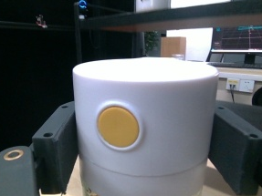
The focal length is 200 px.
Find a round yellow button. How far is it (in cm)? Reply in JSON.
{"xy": [118, 126], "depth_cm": 6.7}
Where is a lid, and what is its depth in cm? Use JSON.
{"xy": [144, 125], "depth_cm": 6.6}
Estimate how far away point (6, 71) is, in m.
1.23
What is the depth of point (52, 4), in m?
1.42
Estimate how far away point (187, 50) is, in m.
3.48
